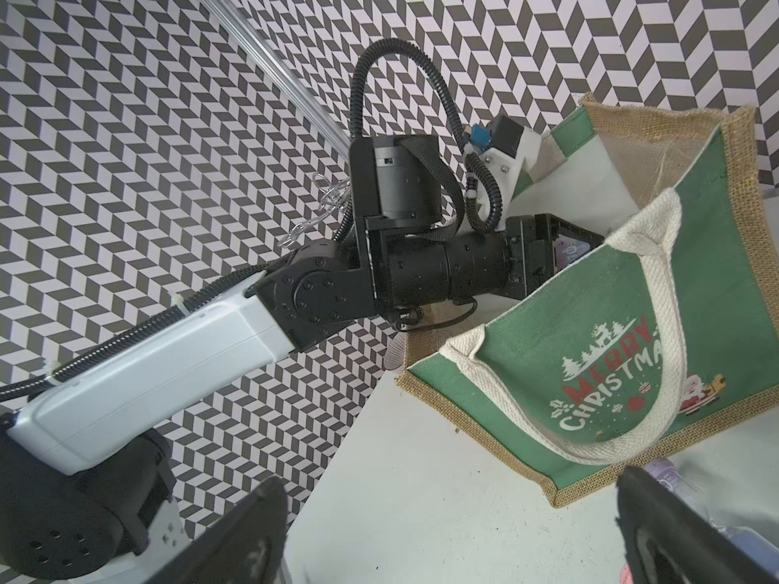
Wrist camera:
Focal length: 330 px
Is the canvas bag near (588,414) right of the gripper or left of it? right
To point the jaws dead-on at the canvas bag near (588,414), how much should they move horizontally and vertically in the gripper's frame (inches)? right 4.8 inches, down 3.9 inches
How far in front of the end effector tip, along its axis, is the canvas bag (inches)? 5.2 inches
